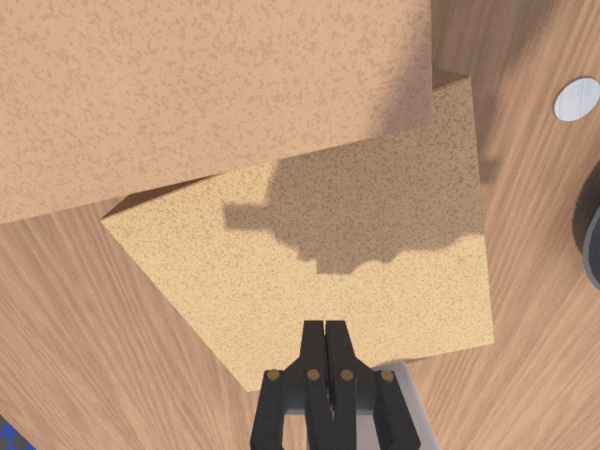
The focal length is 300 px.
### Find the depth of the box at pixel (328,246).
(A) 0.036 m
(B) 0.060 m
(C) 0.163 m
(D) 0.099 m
(C)

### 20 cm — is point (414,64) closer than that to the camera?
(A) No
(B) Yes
(B)

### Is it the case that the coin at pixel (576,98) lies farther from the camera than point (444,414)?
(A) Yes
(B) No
(B)

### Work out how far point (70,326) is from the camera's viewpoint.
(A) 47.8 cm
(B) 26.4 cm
(B)

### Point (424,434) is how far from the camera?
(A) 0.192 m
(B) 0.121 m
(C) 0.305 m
(A)

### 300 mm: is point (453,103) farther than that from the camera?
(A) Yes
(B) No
(B)

